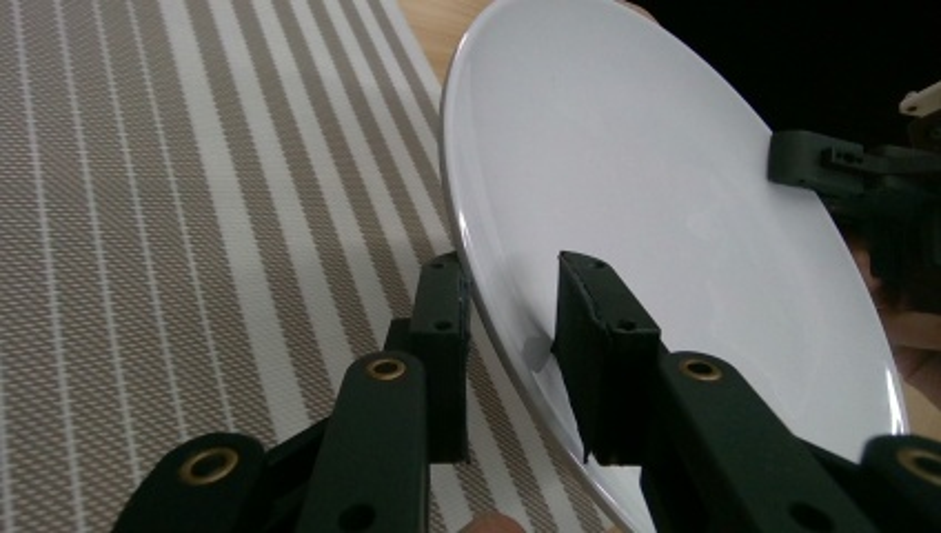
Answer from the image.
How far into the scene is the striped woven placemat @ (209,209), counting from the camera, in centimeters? 18.2 cm
